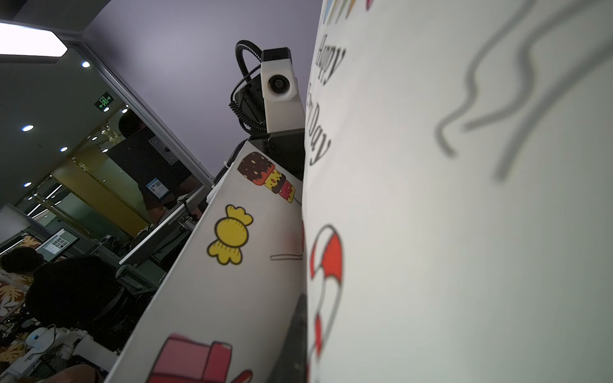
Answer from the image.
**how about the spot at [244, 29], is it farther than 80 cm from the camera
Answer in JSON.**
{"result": false}

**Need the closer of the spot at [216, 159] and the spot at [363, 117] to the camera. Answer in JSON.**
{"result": "spot at [363, 117]"}

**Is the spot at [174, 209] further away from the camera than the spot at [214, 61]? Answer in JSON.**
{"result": true}

